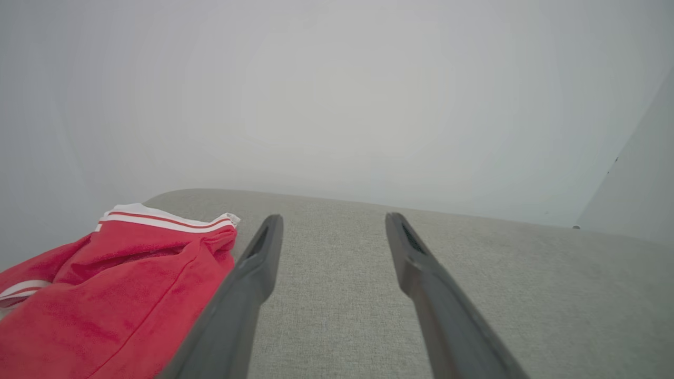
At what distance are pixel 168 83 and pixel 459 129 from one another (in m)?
0.614

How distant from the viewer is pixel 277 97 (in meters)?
0.520

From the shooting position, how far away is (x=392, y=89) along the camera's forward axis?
0.525 meters

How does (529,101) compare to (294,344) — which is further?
(529,101)

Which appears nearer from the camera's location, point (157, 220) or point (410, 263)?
point (410, 263)

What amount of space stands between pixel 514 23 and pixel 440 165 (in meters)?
0.311

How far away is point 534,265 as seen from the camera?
0.342m

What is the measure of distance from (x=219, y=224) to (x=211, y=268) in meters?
0.059

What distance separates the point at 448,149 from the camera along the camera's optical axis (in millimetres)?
590

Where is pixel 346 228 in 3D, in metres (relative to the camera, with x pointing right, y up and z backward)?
(0.016, -0.067, -0.380)

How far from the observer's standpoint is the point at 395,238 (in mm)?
92

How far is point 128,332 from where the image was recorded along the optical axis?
192 mm

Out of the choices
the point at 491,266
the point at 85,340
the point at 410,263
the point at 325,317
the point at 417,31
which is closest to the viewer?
the point at 410,263

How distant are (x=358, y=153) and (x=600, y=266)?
445mm

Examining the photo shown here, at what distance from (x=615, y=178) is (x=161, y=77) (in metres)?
1.188

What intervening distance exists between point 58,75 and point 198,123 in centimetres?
28.7

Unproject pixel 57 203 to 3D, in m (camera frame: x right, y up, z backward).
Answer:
(-0.680, -0.052, -0.601)

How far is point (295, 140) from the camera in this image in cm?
56.1

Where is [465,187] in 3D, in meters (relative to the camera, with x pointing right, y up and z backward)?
(0.322, -0.011, -0.636)

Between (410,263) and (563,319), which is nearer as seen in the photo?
(410,263)

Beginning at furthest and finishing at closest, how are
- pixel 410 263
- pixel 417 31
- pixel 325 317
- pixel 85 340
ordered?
pixel 417 31, pixel 325 317, pixel 85 340, pixel 410 263

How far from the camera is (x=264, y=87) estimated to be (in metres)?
0.510
